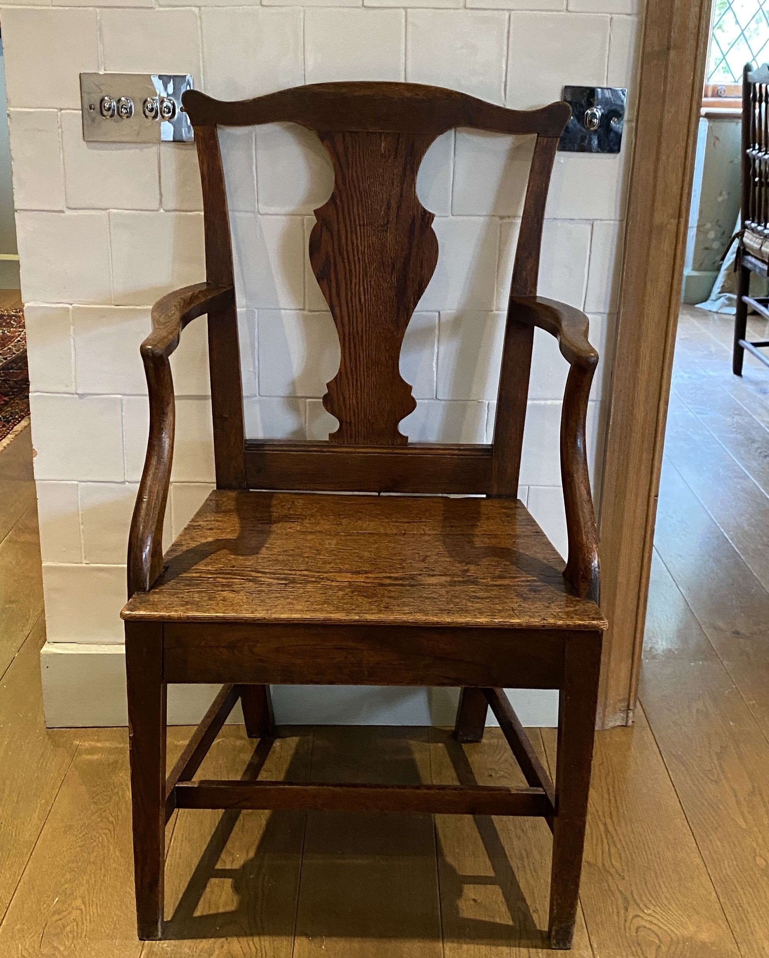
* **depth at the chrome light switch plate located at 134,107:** 2.1 m
